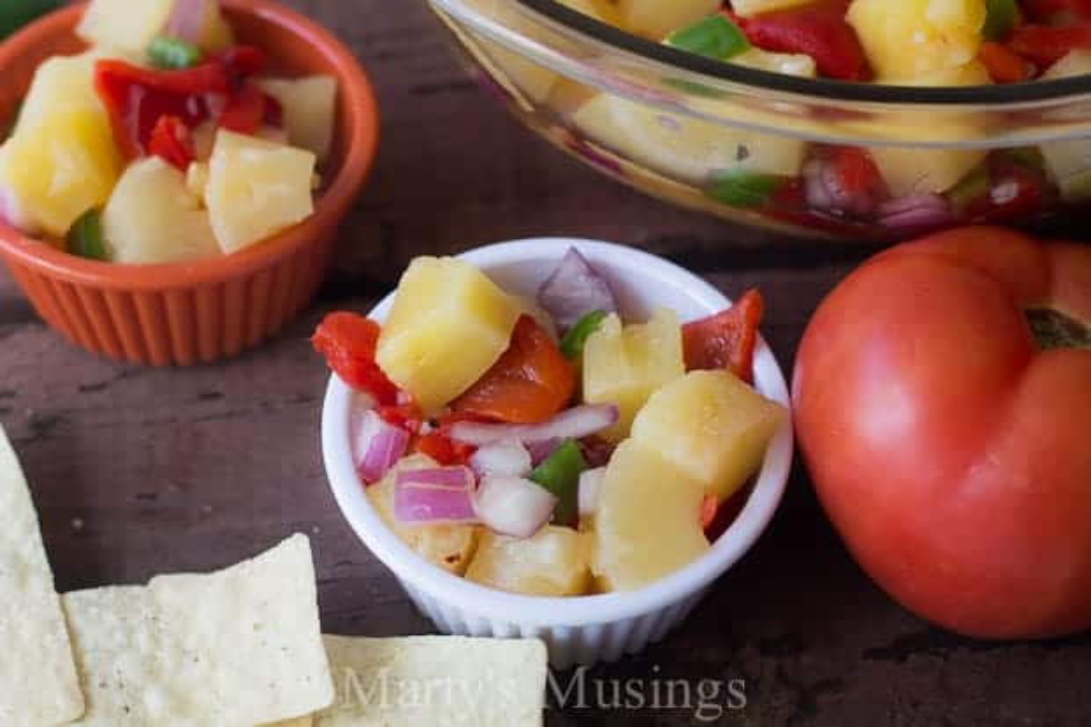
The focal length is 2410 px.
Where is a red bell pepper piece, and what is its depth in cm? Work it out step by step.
Position in the image: (523, 381)
Endpoints: (474, 414), (560, 351)
Size in pixels = sqrt((560 - 474)^2 + (414 - 351)^2) = 107 px
Real size: about 2.0 cm
Depth = focal length * real size / size in pixels = 2410 * 2.0 / 107 = 45.0 cm
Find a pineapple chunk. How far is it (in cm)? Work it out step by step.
Position in the image: (710, 428)
Endpoints: (637, 414), (768, 442)
Size in pixels = sqrt((768 - 637)^2 + (442 - 414)^2) = 134 px
Real size: about 2.4 cm
Depth = focal length * real size / size in pixels = 2410 * 2.4 / 134 = 43.2 cm
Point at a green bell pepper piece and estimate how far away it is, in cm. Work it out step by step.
Position in the image: (562, 479)
Endpoints: (563, 523), (565, 440)
Size in pixels = sqrt((565 - 563)^2 + (523 - 440)^2) = 83 px
Real size: about 1.5 cm
Depth = focal length * real size / size in pixels = 2410 * 1.5 / 83 = 43.6 cm
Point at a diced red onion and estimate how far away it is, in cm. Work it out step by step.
Position in the image: (539, 432)
Endpoints: (451, 437), (618, 416)
Size in pixels = sqrt((618 - 451)^2 + (437 - 416)^2) = 168 px
Real size: about 3.2 cm
Depth = focal length * real size / size in pixels = 2410 * 3.2 / 168 = 45.9 cm
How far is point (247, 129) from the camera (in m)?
0.502
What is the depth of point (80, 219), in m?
0.491
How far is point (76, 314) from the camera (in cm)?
49.6
